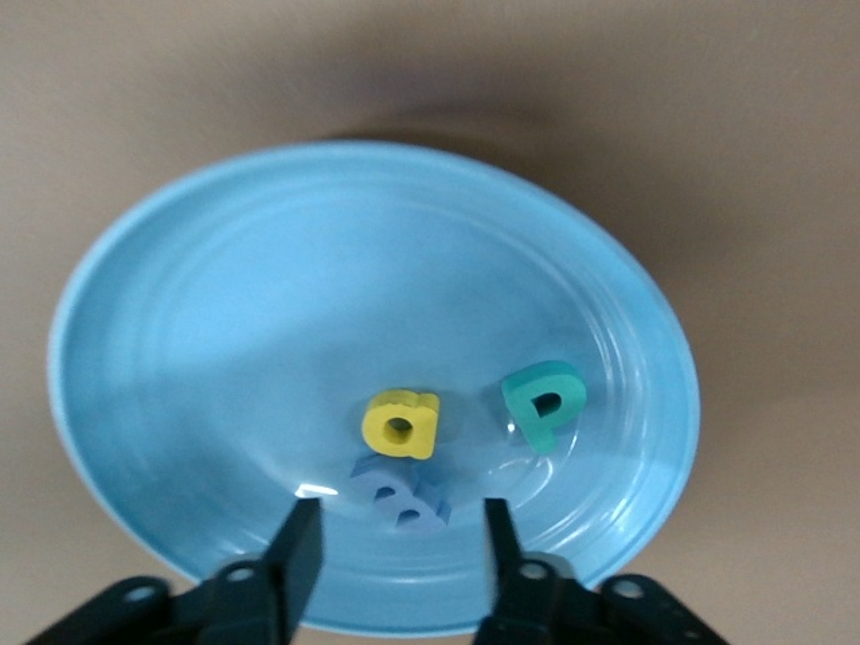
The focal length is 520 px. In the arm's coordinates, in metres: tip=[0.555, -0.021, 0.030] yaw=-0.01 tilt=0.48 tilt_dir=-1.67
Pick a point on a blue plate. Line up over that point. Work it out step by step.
Blue plate: pixel (290, 282)
Going straight down, the gripper lands at: (408, 459)
Error right in the picture ≈ -0.032 m
Error up in the picture ≈ 0.070 m
Picture right, in the arm's axes = (cos(yaw), sin(yaw)) = (cos(-0.01), sin(-0.01)) = (1.000, -0.010)
Picture up, in the arm's axes = (-sin(yaw), cos(yaw)) = (0.010, 1.000)
Move = error right × picture right + error up × picture up = -0.032 × (1.000, -0.010) + 0.070 × (0.010, 1.000) = (-0.031, 0.070) m
Target = tip + move = (0.555, -0.021) + (-0.031, 0.070) = (0.524, 0.049) m
Distance to move = √((-0.031)² + 0.070²) = 0.077 m
Lined up to begin with (within 0.02 m)? 0.077 ≥ 0.02, so no
